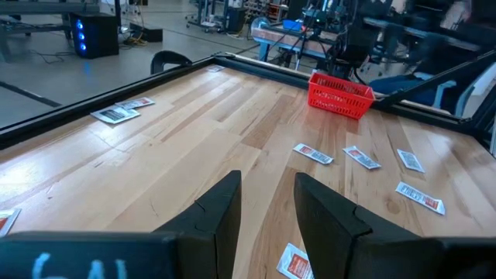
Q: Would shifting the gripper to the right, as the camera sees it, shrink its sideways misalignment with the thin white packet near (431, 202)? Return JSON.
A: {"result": "yes"}
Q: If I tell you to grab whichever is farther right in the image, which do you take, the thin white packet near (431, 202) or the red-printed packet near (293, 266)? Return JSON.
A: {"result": "the thin white packet"}
